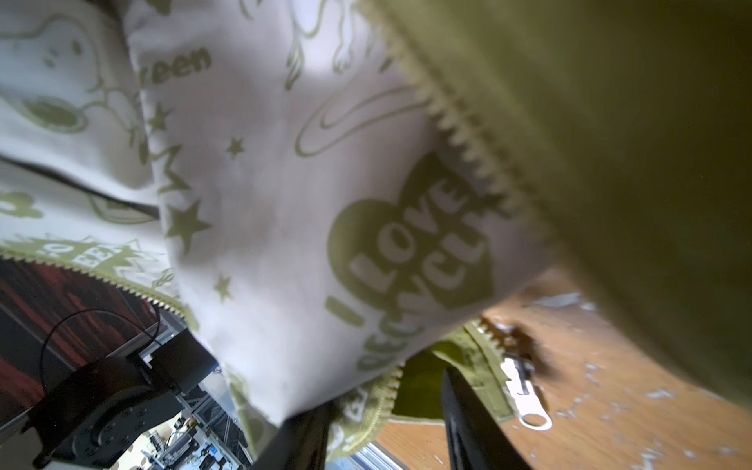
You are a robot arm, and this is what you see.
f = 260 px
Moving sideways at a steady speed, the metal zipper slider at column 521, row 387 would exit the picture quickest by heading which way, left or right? right
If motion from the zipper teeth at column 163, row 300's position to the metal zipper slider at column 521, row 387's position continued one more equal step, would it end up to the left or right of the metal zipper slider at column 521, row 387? right
